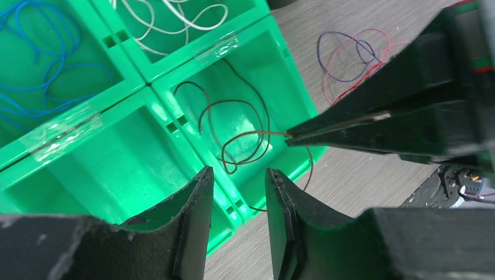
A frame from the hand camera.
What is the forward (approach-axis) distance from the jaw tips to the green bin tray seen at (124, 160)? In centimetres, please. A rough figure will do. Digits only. 6
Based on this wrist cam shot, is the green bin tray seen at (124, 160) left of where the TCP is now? Yes
